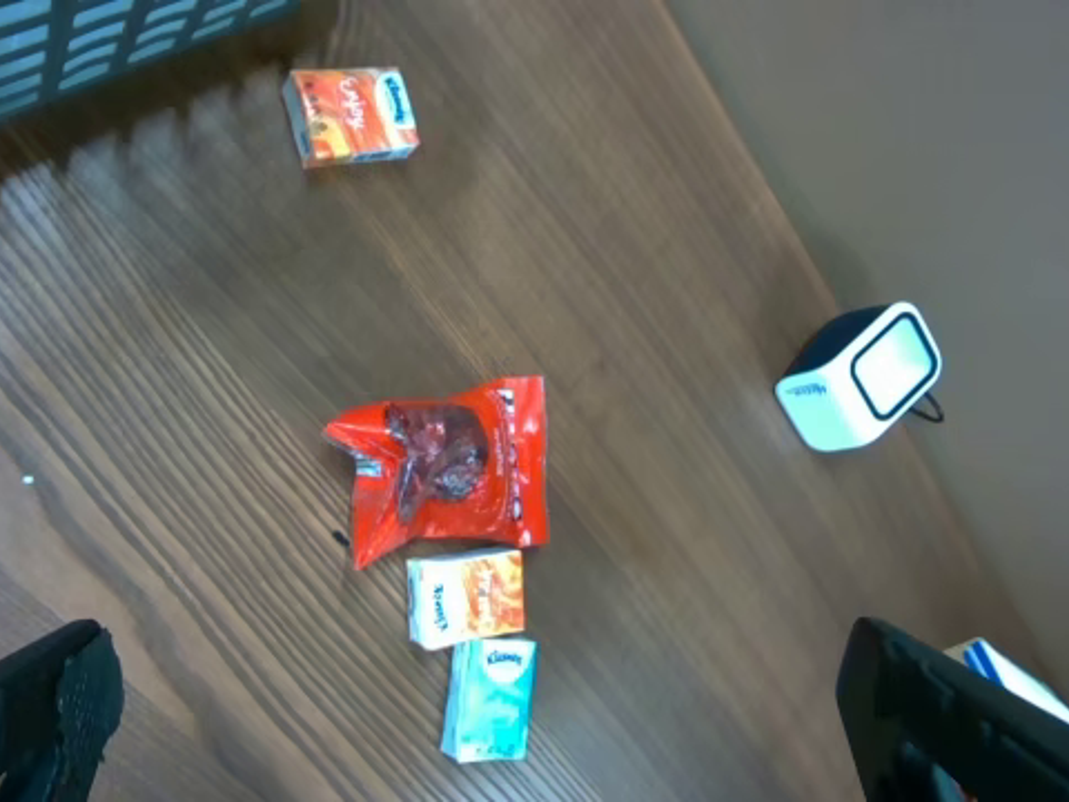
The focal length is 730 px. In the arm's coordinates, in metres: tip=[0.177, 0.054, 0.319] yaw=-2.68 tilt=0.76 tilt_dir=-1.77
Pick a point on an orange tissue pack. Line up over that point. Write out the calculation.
Orange tissue pack: pixel (348, 103)
Going straight down, the gripper lands at: (159, 526)
Error right in the picture: about 0.087 m
Error up in the picture: about 0.253 m
Picture right, in the arm's axes = (cos(yaw), sin(yaw)) = (cos(-2.68), sin(-2.68)) = (-0.895, -0.445)
Picture up, in the arm's axes = (-sin(yaw), cos(yaw)) = (0.445, -0.895)
Move = error right * picture right + error up * picture up = 0.087 * (-0.895, -0.445) + 0.253 * (0.445, -0.895) = (0.035, -0.265) m
New position = tip + move = (0.177, 0.054) + (0.035, -0.265) = (0.212, -0.211) m
Length of the move = sqrt(0.035^2 + (-0.265)^2) = 0.267 m
Already lined up (within 0.02 m)? 0.267 >= 0.02, so no
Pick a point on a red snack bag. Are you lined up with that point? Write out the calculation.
Red snack bag: pixel (450, 455)
Going straight down, the gripper lands at: (159, 526)
Error right in the picture: about 0.151 m
Error up in the picture: about 0.042 m
Picture right, in the arm's axes = (cos(yaw), sin(yaw)) = (cos(-2.68), sin(-2.68)) = (-0.895, -0.445)
Picture up, in the arm's axes = (-sin(yaw), cos(yaw)) = (0.445, -0.895)
Move = error right * picture right + error up * picture up = 0.151 * (-0.895, -0.445) + 0.042 * (0.445, -0.895) = (-0.116, -0.105) m
New position = tip + move = (0.177, 0.054) + (-0.116, -0.105) = (0.061, -0.051) m
Length of the move = sqrt((-0.116)^2 + (-0.105)^2) = 0.156 m
Lined up (within 0.02 m)? 0.156 >= 0.02, so no
